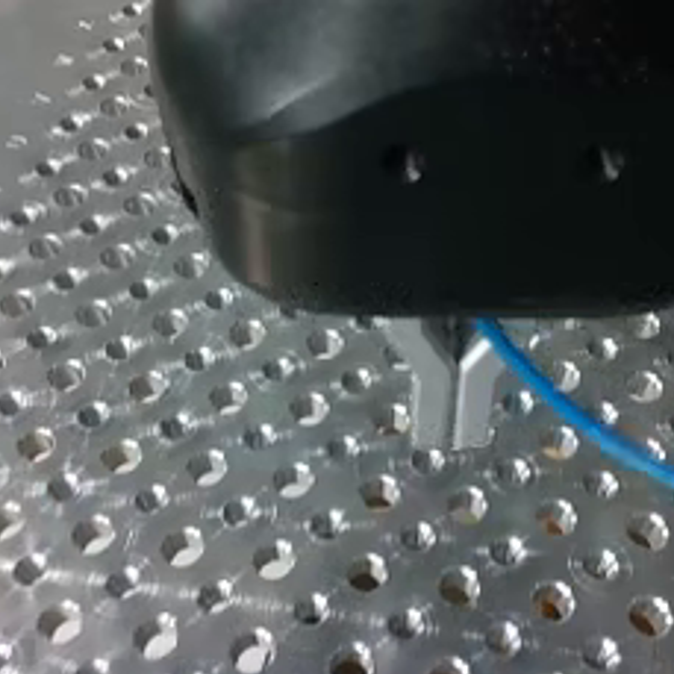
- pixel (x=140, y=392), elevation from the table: 0.0 centimeters.
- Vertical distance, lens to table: 18.2 centimeters.
